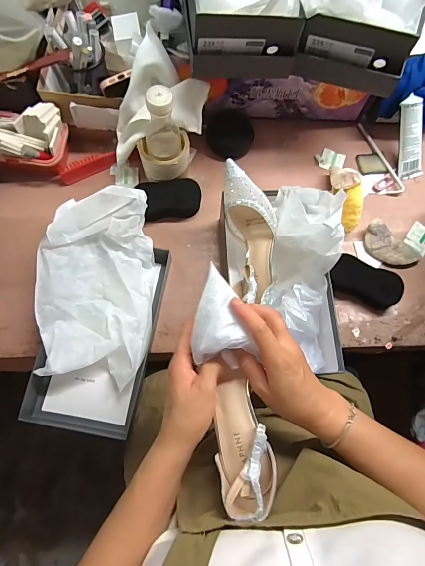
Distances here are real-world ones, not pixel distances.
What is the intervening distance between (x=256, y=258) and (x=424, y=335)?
1.062 feet

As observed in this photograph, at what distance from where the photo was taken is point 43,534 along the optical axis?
104.1 centimetres

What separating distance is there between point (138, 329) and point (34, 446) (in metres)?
0.848

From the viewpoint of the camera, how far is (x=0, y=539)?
1040 mm

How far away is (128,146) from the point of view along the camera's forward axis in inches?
23.48

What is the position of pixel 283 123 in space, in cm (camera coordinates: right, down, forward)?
(14.6, -32.9, 69.8)

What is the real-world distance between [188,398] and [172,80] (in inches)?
19.92

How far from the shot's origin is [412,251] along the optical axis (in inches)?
24.21

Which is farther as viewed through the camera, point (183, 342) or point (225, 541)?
point (183, 342)

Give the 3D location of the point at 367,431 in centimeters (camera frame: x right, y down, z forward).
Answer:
(16.4, 15.7, 35.8)

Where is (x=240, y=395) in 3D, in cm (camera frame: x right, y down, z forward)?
(3.2, 12.6, 37.8)

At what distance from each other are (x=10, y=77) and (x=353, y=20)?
1.794 feet

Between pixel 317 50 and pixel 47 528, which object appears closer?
pixel 317 50

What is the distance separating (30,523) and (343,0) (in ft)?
4.819

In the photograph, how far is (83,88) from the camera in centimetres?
63.7

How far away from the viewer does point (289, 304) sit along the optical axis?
1.512 ft

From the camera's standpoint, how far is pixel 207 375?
0.360m

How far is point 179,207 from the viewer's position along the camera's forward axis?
0.610 meters

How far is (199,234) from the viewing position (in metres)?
0.628

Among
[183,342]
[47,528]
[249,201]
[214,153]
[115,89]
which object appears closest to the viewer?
[183,342]

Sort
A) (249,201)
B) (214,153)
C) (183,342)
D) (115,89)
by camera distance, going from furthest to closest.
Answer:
1. (214,153)
2. (115,89)
3. (249,201)
4. (183,342)

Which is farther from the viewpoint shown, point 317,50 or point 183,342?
point 317,50

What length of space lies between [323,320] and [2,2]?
2.344ft
